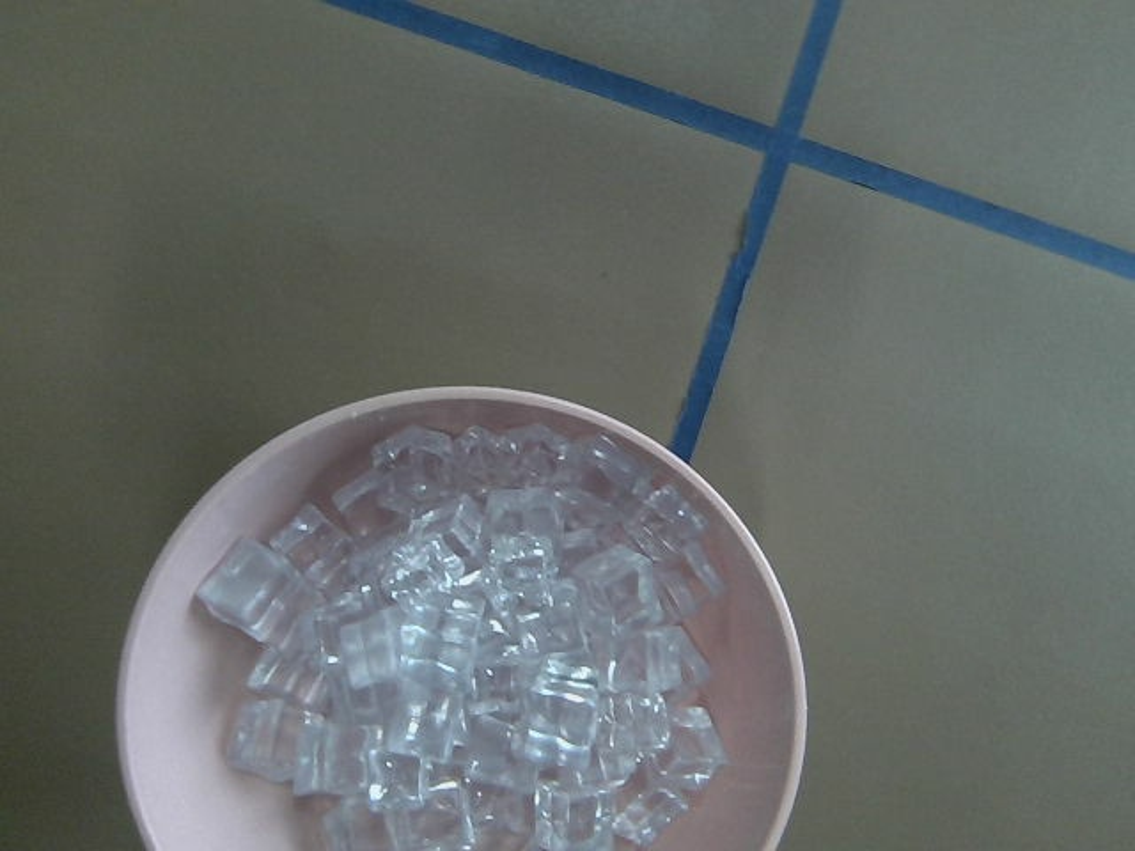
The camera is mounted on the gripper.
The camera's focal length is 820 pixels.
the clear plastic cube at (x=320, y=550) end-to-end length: 2.7 cm
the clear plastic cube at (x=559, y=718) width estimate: 2.6 cm
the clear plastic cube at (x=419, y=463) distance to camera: 28.5 cm
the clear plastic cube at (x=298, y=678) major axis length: 2.8 cm
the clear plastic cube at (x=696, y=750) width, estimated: 2.0 cm
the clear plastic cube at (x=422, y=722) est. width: 2.4 cm
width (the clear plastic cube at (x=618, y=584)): 2.2 cm
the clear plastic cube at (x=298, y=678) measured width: 1.6 cm
